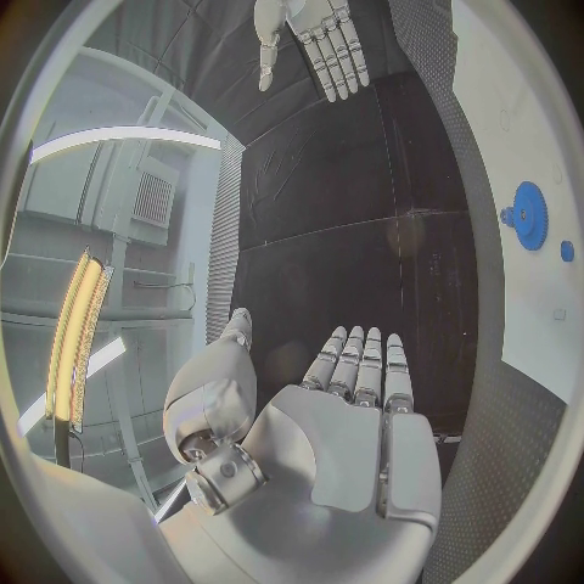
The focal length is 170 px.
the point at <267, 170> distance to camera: 1005 millimetres.
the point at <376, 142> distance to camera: 632 millimetres.
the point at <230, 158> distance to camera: 1259 millimetres.
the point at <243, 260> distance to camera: 1051 millimetres.
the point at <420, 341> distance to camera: 500 millimetres.
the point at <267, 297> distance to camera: 936 millimetres.
